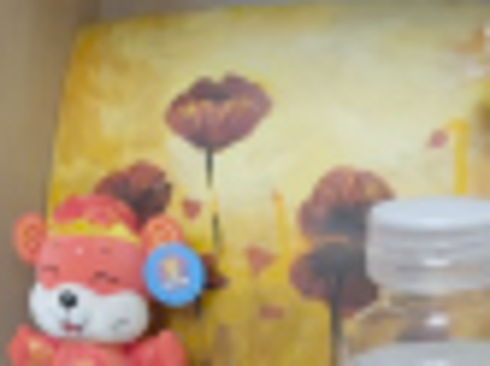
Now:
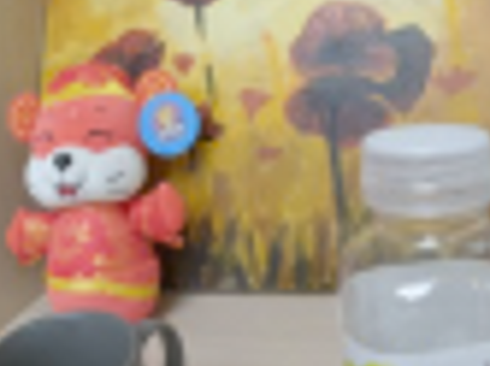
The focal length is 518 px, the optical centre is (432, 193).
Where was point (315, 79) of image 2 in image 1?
[321, 246]
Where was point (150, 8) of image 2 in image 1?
[161, 143]
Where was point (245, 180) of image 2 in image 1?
[246, 334]
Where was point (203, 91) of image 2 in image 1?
[209, 240]
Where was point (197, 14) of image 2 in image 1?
[208, 160]
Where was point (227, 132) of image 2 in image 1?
[231, 286]
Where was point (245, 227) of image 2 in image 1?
out of view
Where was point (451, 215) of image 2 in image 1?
moved
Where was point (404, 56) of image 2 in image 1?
hidden
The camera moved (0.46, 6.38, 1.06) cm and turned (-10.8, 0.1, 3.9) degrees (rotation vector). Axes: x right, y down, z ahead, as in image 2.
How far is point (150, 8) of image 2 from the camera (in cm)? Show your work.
Same point in image 1: (161, 143)
Lens distortion: too large to triangulate
Depth by eye ≈ 41.4 cm
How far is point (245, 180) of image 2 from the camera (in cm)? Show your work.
Same point in image 1: (246, 334)
Lens distortion: too large to triangulate
Depth by eye ≈ 42.3 cm
